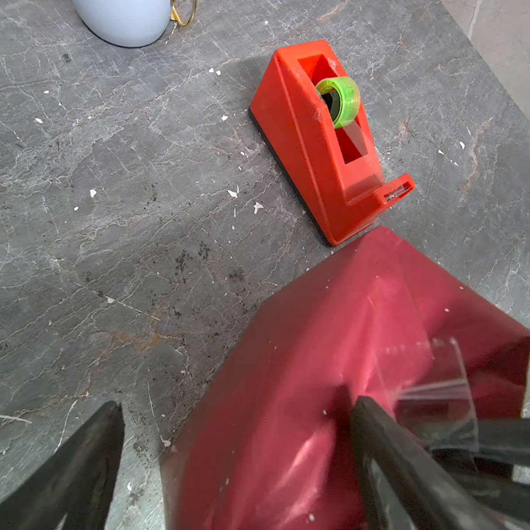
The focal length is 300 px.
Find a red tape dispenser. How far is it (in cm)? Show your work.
Position in the image: (306, 109)
Opposite edges: (274, 52), (375, 218)
Size in pixels = √((375 − 274)² + (218 − 52)²) = 194 px
Physical size ≈ 14.7 cm
Depth = focal length × physical size ÷ size in pixels = 300 × 14.7 ÷ 194 = 22.7 cm
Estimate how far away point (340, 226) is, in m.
0.25
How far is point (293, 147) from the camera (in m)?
0.26
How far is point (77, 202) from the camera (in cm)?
21.8
